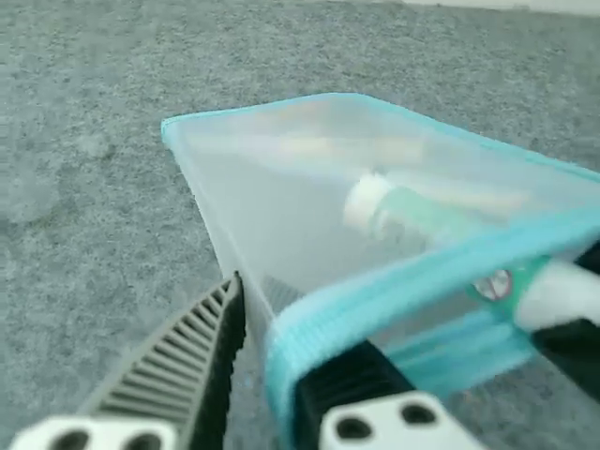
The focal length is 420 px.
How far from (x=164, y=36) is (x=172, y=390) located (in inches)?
11.07

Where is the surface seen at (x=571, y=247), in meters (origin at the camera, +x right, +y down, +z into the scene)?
(0.075, 0.005, 0.117)

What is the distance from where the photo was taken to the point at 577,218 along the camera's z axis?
118mm

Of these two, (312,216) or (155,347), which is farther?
(312,216)

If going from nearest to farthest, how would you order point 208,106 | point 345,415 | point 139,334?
point 345,415, point 139,334, point 208,106

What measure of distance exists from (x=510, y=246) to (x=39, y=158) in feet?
0.779

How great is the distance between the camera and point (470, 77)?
288 millimetres

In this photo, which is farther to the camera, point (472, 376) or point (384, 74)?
point (384, 74)

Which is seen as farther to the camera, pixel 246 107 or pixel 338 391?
pixel 246 107

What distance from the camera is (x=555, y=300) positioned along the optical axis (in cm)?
11.6

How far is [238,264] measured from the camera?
0.160m

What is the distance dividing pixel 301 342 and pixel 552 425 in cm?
14.3

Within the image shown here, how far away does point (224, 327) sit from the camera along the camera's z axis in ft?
0.355

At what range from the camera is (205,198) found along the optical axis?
19.6 centimetres

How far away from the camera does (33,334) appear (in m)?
0.182

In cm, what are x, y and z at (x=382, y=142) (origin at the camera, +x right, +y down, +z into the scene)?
(4.8, -4.9, 24.2)

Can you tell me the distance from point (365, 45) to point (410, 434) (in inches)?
11.32

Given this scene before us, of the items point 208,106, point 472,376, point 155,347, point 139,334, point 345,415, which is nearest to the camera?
point 345,415

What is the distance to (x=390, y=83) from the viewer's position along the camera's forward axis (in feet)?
0.925

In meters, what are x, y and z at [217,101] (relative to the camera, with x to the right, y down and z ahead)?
(-0.051, -0.079, 0.266)

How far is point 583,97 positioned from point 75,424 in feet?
1.090

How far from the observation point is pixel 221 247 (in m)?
0.181

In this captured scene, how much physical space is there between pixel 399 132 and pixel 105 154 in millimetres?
167
